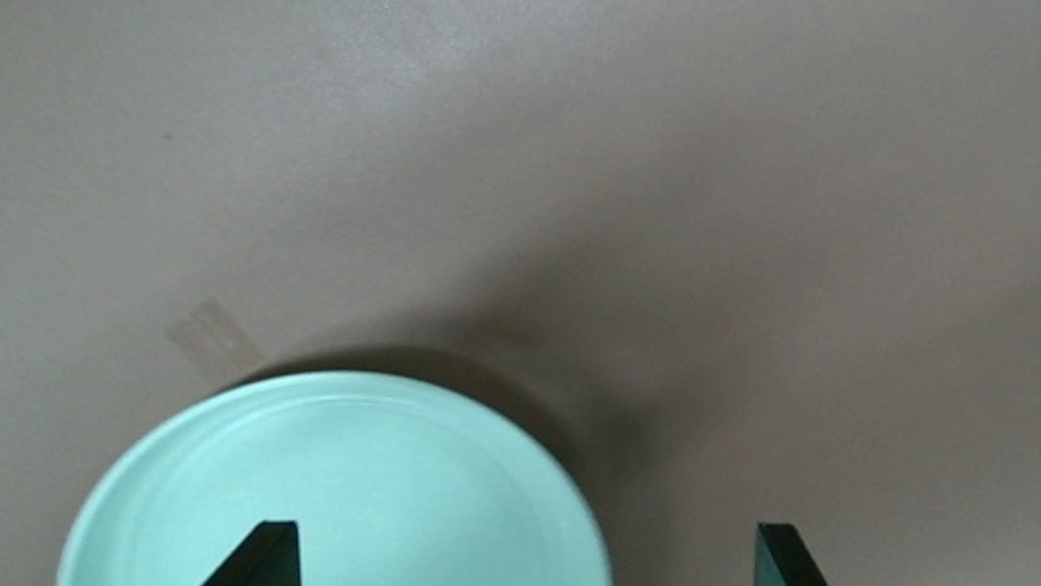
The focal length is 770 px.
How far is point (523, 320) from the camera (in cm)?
29.3
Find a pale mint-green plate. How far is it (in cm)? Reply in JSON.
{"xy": [459, 579], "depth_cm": 30.6}
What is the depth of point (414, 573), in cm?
30.4
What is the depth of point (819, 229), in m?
0.298
